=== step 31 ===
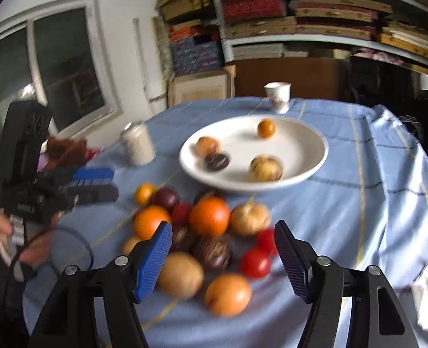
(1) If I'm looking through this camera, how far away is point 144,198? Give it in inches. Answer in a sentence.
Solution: In this image, the depth of point 144,198 is roughly 10.3 in.
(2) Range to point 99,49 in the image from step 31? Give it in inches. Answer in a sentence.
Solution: From the lens, point 99,49 in the image from step 31 is about 41.3 in away.
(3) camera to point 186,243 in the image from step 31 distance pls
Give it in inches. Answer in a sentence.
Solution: Point 186,243 in the image from step 31 sits 7.6 in from the camera.
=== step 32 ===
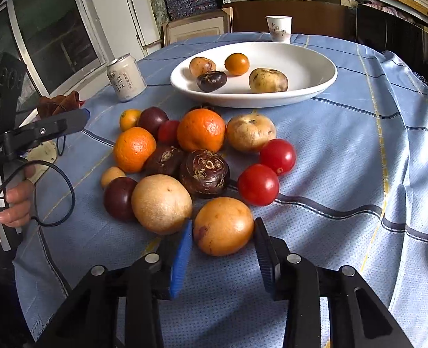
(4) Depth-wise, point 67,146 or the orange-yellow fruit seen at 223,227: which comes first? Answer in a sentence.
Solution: Of point 67,146 and the orange-yellow fruit seen at 223,227, the one in front from the camera's view is the orange-yellow fruit seen at 223,227.
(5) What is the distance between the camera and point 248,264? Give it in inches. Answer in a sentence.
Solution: From the look of it, point 248,264 is 4.3 in from the camera.
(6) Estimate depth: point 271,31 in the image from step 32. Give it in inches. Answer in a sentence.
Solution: The camera is separated from point 271,31 in the image from step 32 by 15.3 in.
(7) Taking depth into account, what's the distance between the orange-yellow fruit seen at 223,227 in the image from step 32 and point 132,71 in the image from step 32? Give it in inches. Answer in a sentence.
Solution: The actual distance between the orange-yellow fruit seen at 223,227 in the image from step 32 and point 132,71 in the image from step 32 is close to 13.3 in.
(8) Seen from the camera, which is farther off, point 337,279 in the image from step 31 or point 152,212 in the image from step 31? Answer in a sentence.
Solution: Measured from the camera, the farther of point 337,279 in the image from step 31 and point 152,212 in the image from step 31 is point 152,212 in the image from step 31.
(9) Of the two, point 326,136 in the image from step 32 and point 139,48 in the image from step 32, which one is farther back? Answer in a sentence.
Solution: Between point 326,136 in the image from step 32 and point 139,48 in the image from step 32, the one lying at greater depth is point 139,48 in the image from step 32.
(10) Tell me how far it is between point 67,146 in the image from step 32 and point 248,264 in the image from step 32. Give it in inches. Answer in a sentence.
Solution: A straight line from point 67,146 in the image from step 32 to point 248,264 in the image from step 32 would be 15.4 in long.
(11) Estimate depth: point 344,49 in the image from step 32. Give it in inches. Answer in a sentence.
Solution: From the lens, point 344,49 in the image from step 32 is about 13.5 in away.
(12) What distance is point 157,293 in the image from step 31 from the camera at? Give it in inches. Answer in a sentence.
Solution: The distance from the camera to point 157,293 in the image from step 31 is 6.3 in.
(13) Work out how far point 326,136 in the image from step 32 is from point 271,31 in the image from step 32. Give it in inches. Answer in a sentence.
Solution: distance from point 326,136 in the image from step 32 to point 271,31 in the image from step 32 is roughly 16.4 in
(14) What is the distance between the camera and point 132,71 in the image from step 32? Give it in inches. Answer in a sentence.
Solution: The camera is separated from point 132,71 in the image from step 32 by 11.8 in.
